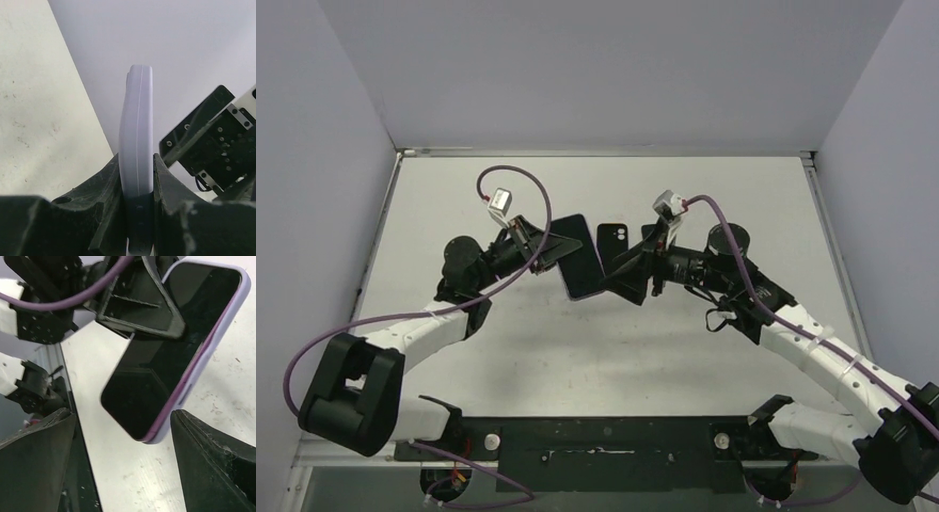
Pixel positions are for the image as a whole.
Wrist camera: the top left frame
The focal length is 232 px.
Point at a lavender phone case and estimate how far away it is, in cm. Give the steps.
Pixel: (136, 118)
Endpoints: (118, 160), (152, 160)
Apparent size = 152 - 118 = 34 px
Actual size ~ 1.3 cm
Depth = focal length * actual size / apparent size = 232 * 1.3 / 34 = 8.9 cm
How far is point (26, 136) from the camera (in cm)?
42.3
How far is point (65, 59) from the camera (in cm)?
67.5
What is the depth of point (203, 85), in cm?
76.7
